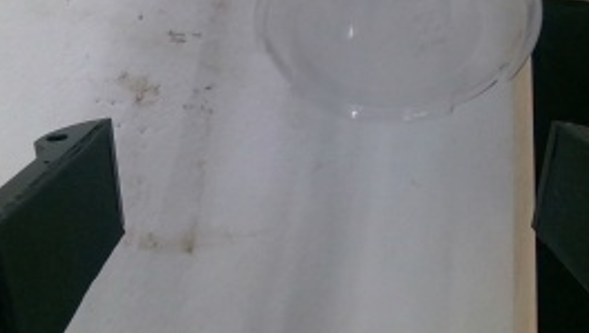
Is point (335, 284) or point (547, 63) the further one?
point (547, 63)

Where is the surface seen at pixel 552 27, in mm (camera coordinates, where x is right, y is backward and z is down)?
(203, -378, -109)

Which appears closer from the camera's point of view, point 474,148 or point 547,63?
point 474,148

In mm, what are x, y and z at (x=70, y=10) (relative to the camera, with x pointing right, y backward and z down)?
(-110, -229, -76)

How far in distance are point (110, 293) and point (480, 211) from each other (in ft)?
0.54

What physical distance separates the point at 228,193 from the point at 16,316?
0.15 meters

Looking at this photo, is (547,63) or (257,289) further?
(547,63)

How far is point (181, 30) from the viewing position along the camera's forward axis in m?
0.23

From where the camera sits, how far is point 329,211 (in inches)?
8.54

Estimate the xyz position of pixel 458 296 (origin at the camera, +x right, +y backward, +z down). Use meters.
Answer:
(0.070, -0.213, 0.055)

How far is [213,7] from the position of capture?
23.3 centimetres

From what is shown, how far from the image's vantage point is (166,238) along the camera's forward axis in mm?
211

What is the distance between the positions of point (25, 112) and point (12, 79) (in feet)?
0.06

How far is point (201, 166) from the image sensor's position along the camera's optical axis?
0.714 ft

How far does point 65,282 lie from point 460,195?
180 mm

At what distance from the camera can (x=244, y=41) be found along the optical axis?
23.0cm

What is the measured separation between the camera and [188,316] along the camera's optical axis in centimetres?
20.5

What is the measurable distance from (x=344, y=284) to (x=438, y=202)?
0.184 ft

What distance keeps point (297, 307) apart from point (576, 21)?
33.1 centimetres

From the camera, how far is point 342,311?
8.24 inches

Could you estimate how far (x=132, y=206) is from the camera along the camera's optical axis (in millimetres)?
213
